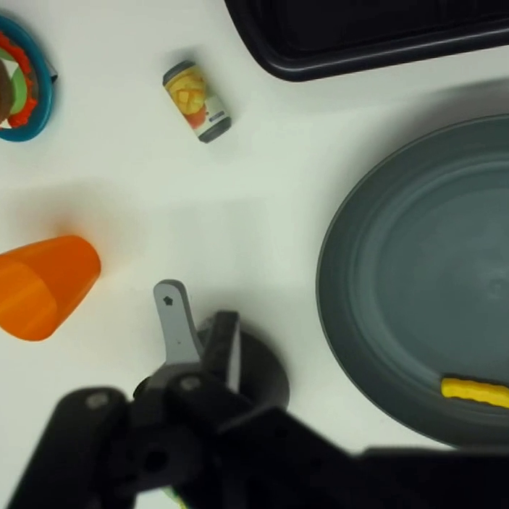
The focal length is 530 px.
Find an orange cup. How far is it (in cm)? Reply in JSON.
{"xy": [48, 274], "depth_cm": 41.6}
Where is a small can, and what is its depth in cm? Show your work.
Position in the image: (196, 100)
Opposite edges: (174, 66), (219, 134)
Apparent size = √((219 − 174)² + (134 − 66)²) = 82 px
Physical size ≈ 5.5 cm
Distance = focal length × physical size ÷ apparent size = 530 × 5.5 ÷ 82 = 35.5 cm
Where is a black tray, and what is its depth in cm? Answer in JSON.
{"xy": [312, 38], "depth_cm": 34.8}
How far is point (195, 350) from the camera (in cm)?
38.6
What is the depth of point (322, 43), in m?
0.35
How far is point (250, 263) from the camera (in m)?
0.44
